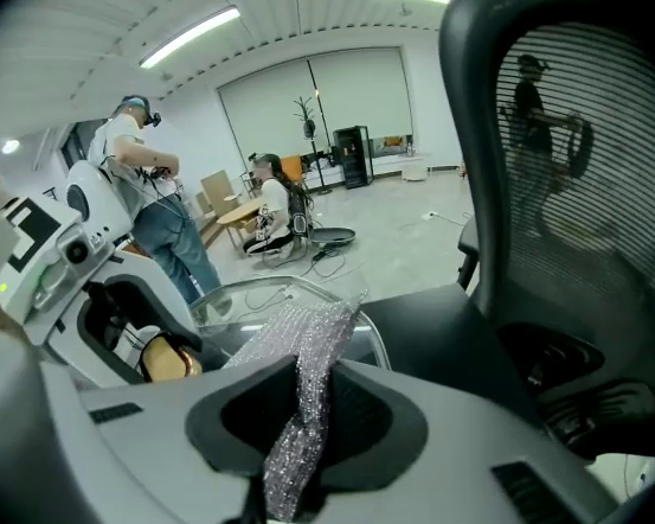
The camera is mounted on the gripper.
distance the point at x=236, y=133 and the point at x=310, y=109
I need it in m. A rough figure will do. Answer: 1.51 metres
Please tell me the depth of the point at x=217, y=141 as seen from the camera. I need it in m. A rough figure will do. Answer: 2.78 metres
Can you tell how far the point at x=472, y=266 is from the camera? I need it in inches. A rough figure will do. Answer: 15 inches
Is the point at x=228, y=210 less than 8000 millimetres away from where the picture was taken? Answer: yes
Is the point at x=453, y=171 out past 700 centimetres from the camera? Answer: no
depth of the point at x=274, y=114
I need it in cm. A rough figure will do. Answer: 272 centimetres
